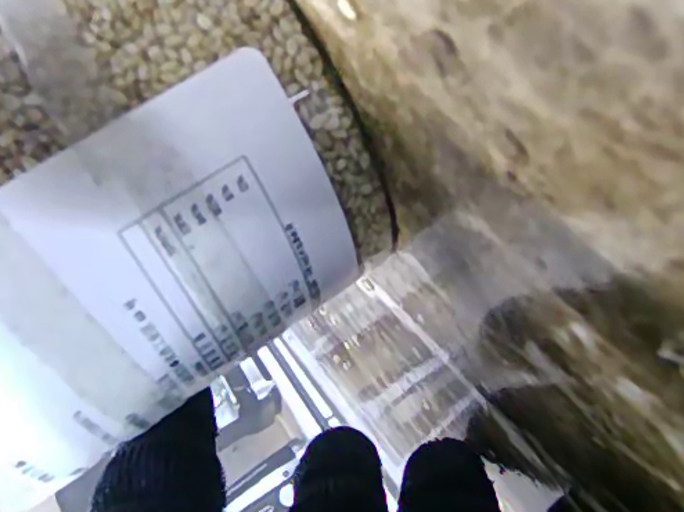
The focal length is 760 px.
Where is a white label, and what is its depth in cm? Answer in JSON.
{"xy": [144, 258], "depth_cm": 10.1}
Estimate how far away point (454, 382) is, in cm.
13.4
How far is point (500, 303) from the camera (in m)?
0.102
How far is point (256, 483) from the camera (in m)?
0.707
